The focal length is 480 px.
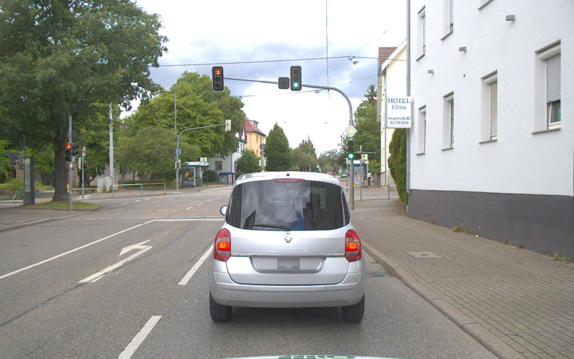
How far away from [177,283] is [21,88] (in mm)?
17949

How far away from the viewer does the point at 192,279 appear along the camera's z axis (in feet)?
24.0

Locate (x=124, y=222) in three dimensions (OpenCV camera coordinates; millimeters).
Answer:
(-5757, 1516, 16637)

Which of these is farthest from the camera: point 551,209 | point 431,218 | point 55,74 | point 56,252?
point 55,74

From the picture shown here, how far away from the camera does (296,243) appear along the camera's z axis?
15.5ft

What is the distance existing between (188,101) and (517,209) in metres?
57.4

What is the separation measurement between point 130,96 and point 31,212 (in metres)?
10.1

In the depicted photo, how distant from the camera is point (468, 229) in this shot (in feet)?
39.0

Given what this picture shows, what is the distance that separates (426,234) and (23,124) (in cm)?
2390

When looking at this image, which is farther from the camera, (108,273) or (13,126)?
(13,126)

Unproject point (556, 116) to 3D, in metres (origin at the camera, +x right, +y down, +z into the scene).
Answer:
(4.83, -1.05, 8.82)

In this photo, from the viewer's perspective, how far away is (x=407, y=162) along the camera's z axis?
16.9 meters

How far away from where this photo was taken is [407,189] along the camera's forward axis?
1715cm

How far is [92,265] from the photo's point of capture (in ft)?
27.9

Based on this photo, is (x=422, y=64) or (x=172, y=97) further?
(x=172, y=97)

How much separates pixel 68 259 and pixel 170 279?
328 cm

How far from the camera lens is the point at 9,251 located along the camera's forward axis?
10.7 m

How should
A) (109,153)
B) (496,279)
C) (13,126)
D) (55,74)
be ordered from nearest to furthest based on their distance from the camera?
1. (496,279)
2. (55,74)
3. (13,126)
4. (109,153)

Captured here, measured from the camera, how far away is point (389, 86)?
131 ft

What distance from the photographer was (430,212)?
14.6 m

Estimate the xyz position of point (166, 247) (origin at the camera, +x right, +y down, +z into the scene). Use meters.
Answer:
(-2.79, 1.51, 10.72)

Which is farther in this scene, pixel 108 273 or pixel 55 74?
pixel 55 74

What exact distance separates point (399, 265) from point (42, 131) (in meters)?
24.4
